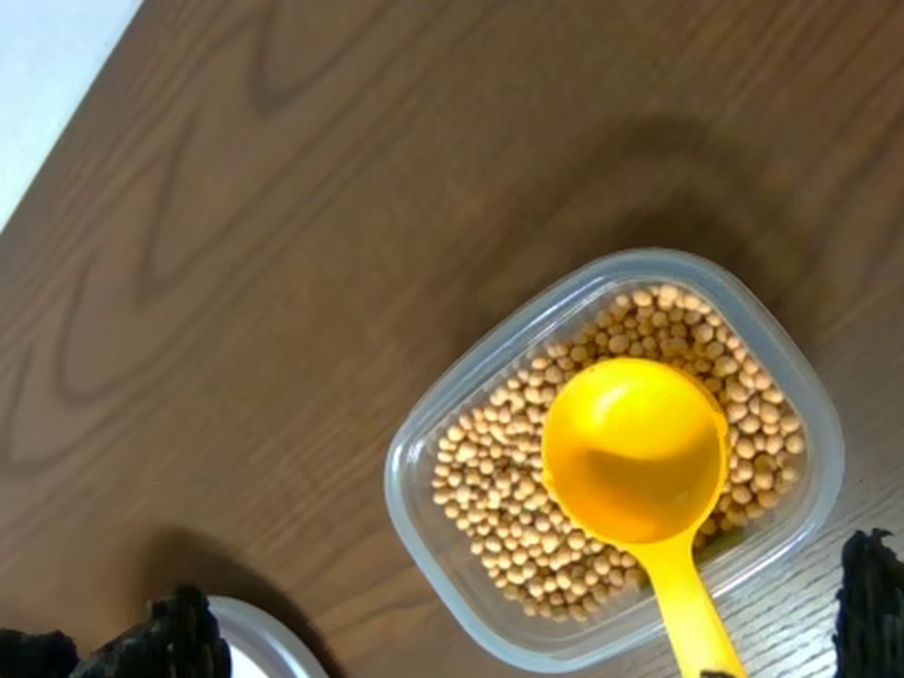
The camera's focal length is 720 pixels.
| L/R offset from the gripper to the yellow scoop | 0.045 m to the right. |
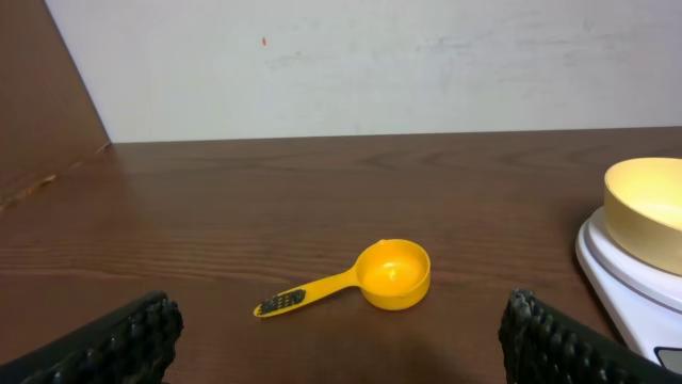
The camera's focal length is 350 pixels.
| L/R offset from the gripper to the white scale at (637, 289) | 0.219 m to the right. |
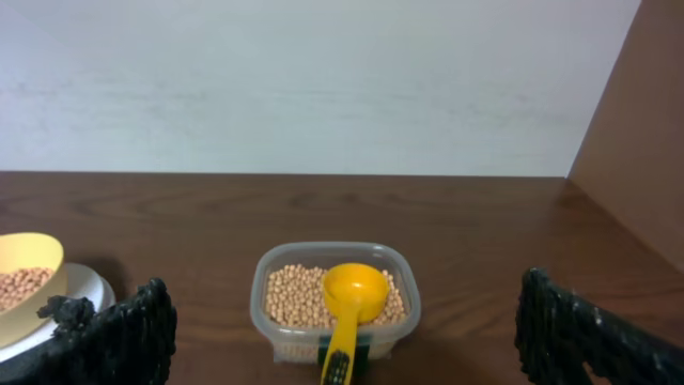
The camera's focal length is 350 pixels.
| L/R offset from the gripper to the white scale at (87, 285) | 0.267 m to the left. |
